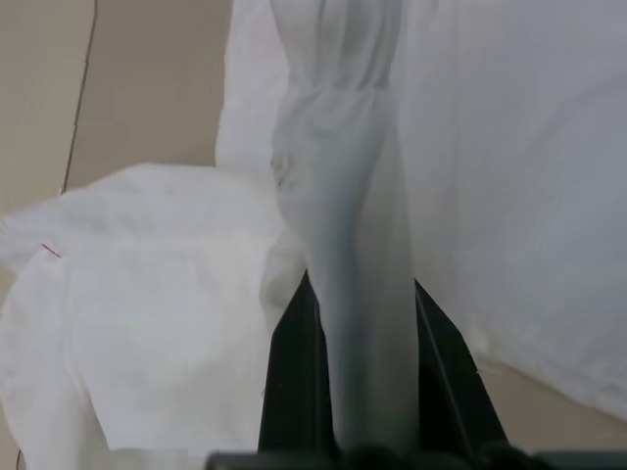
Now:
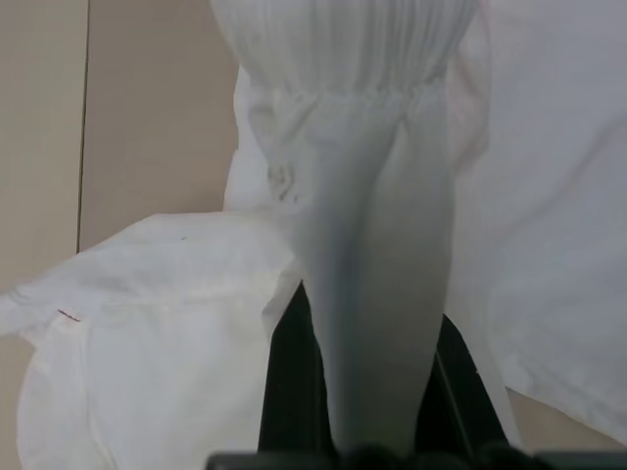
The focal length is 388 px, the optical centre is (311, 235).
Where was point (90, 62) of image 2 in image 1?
[94, 21]
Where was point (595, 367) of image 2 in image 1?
[518, 335]
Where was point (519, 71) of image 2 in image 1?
[486, 72]
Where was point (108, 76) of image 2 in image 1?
[110, 37]
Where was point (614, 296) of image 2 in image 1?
[542, 275]
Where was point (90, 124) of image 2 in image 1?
[89, 80]
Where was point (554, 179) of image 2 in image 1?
[505, 170]
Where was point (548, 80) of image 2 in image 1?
[510, 82]
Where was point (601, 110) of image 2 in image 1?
[552, 113]
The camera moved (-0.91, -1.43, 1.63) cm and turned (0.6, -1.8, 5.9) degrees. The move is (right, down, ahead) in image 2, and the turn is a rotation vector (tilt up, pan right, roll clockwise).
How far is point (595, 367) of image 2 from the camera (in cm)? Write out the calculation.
Match in image 1: (518, 335)
Lens distortion: too large to triangulate
Estimated depth ≈ 13.6 cm
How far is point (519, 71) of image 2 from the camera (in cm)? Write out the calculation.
Match in image 1: (486, 72)
Lens distortion: small
Without the rotation = (486, 72) rotated by (-0.6, 1.8, -5.9) degrees = (482, 57)
Parallax in x = 482 − 519 = -37 px
Pixels from centre = 482 − 311 = 171 px
Depth = (focal length × move right − pixels from centre × move ahead) / parallax = (388 × (-0.91) − 171 × 1.63) / (-37) = (-353.08 − 278.73) / (-37) = -631.81 / (-37) = 17.1 cm
